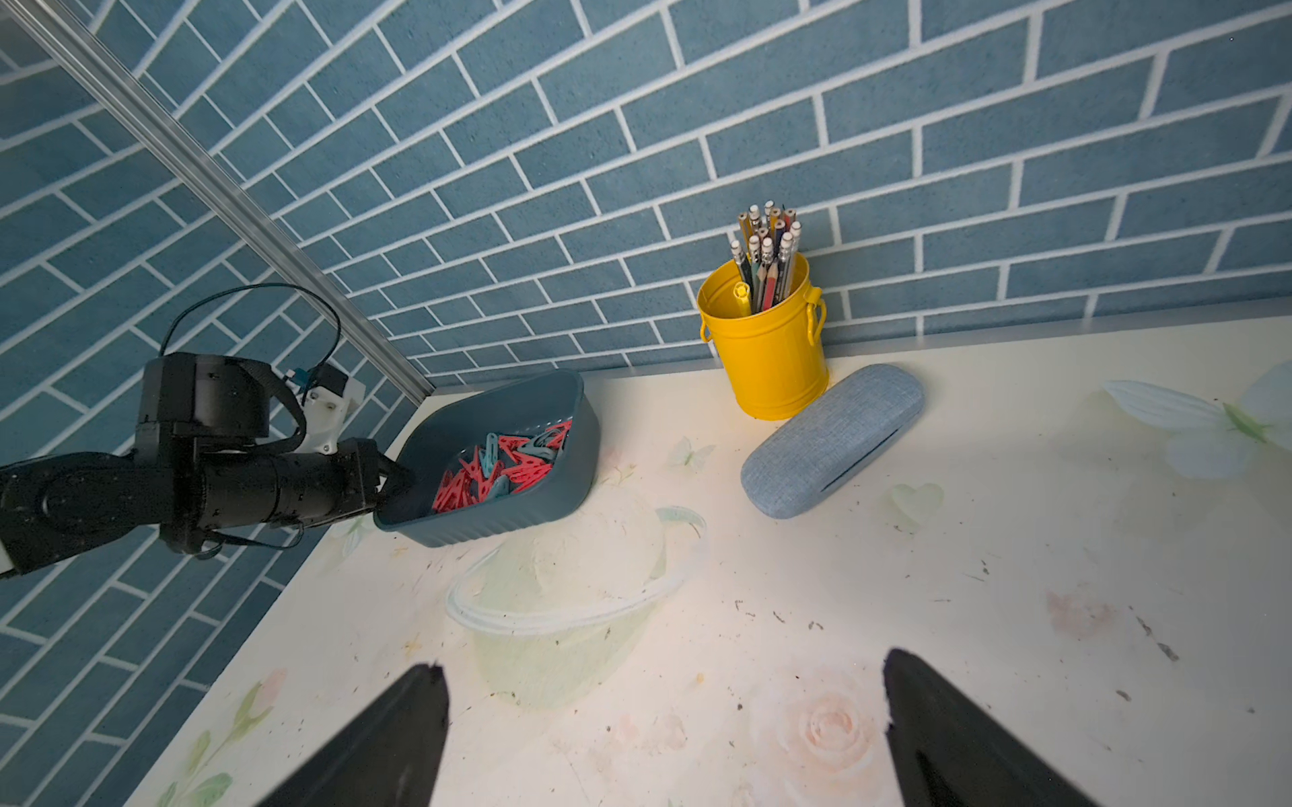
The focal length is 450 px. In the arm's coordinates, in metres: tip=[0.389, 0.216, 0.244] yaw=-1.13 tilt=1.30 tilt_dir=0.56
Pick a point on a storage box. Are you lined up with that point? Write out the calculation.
Storage box: pixel (503, 519)
Spot straight below the gripper: below the image
Error right in the image ≈ -0.259 m
Error up in the image ≈ 0.239 m
Image right, in the arm's axes = (cos(yaw), sin(yaw)) = (cos(-1.13), sin(-1.13)) = (0.427, -0.904)
Image up, in the arm's axes = (-sin(yaw), cos(yaw)) = (0.904, 0.427)
Move = error right · image right + error up · image up = -0.259 · (0.427, -0.904) + 0.239 · (0.904, 0.427) = (0.105, 0.336) m
Target = tip + move = (0.389, 0.216) + (0.105, 0.336) = (0.494, 0.552) m
Distance to move = √(0.105² + 0.336²) = 0.352 m
Lined up (within 0.02 m)? 0.352 ≥ 0.02, so no
